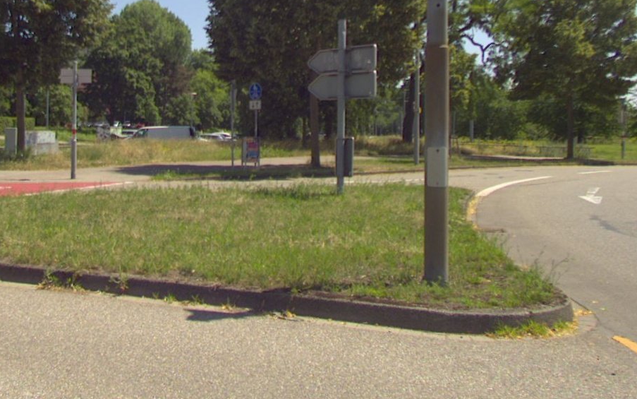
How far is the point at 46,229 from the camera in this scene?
314 inches

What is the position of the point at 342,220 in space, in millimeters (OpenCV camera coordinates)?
(303, 282, 10321)

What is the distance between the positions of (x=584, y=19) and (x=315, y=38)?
20.5 m

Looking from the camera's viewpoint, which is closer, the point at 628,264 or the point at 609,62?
the point at 628,264

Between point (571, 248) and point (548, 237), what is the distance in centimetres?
80

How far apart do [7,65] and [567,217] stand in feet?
68.4

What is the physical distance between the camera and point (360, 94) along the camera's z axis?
1397 centimetres

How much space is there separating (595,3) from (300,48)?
20.4 meters

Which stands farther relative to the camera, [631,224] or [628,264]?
[631,224]

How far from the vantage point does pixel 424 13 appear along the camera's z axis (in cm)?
2526

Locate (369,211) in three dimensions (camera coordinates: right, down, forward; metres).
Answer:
(0.76, 0.17, 11.70)

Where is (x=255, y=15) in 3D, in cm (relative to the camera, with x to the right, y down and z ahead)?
(-225, -649, 2544)

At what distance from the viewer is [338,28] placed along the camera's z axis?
23.9 meters

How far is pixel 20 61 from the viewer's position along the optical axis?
25177 millimetres

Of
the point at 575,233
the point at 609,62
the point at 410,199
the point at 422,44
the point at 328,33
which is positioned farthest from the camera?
the point at 609,62

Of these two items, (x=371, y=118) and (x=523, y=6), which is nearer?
(x=523, y=6)

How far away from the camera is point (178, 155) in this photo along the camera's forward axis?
31.2m

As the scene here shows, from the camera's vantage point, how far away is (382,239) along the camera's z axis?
8805mm

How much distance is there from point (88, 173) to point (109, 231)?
16014 mm

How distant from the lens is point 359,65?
45.7 feet

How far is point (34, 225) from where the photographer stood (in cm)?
806

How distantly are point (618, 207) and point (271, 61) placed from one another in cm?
1272

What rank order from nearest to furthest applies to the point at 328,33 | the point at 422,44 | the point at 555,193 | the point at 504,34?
1. the point at 555,193
2. the point at 328,33
3. the point at 422,44
4. the point at 504,34
